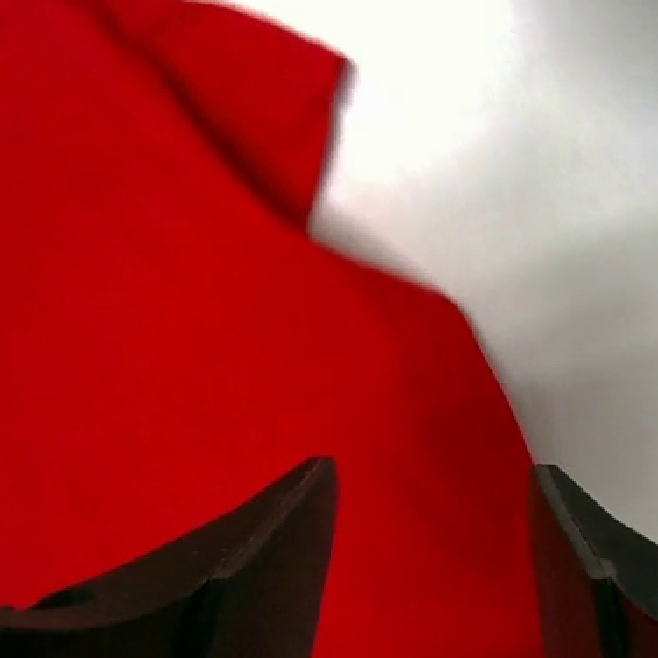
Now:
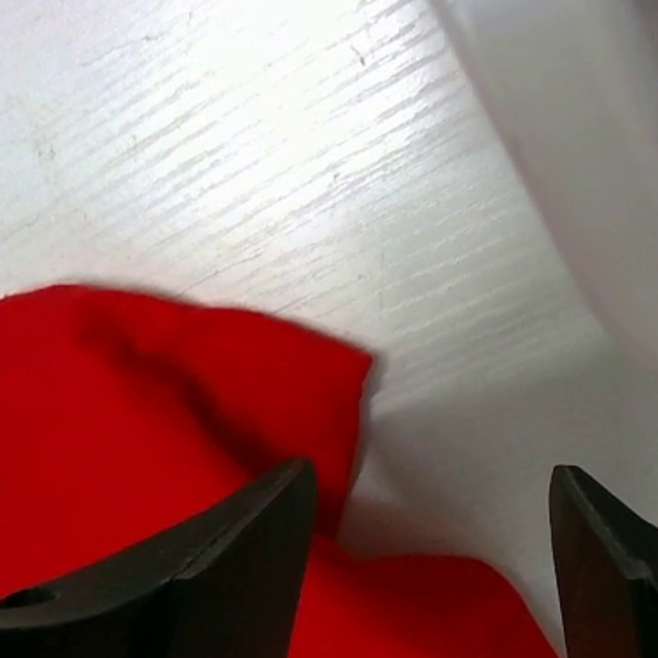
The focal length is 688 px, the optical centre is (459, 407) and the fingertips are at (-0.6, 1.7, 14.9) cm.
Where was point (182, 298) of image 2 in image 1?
out of view
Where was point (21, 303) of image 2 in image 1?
out of view
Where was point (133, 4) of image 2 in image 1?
out of view
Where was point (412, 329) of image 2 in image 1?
[383, 36]
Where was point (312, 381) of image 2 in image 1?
[283, 82]
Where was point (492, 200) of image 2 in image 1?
out of view
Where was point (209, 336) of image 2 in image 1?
[191, 30]
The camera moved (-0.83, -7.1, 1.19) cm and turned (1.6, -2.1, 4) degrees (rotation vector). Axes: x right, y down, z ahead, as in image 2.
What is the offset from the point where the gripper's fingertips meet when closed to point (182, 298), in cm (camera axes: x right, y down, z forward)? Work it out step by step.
Match in image 1: out of view, so can't triangulate
Depth ≈ 17.0 cm
Right of the camera = (x − centre x) × depth ÷ focal length = (182 − 459) × 17.0 ÷ 688 = -6.8 cm
Down from the camera = (y − centre y) × depth ÷ focal length = (298 − 407) × 17.0 ÷ 688 = -2.7 cm
Offset = (right, down, depth) − fingertips = (-6.8, -2.7, 17.0) − (-0.6, 1.7, 14.9) = (-6.2, -4.4, 2.1) cm
Between the fingers? no
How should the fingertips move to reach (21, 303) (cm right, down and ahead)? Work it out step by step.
Match in image 1: out of view, so can't triangulate
Depth ≈ 16.5 cm
Right of the camera = (x − centre x) × depth ÷ focal length = (21 − 459) × 16.5 ÷ 688 = -10.5 cm
Down from the camera = (y − centre y) × depth ÷ focal length = (303 − 407) × 16.5 ÷ 688 = -2.5 cm
Offset = (right, down, depth) − fingertips = (-10.5, -2.5, 16.5) − (-0.6, 1.7, 14.9) = (-9.9, -4.2, 1.6) cm
Between the fingers? no
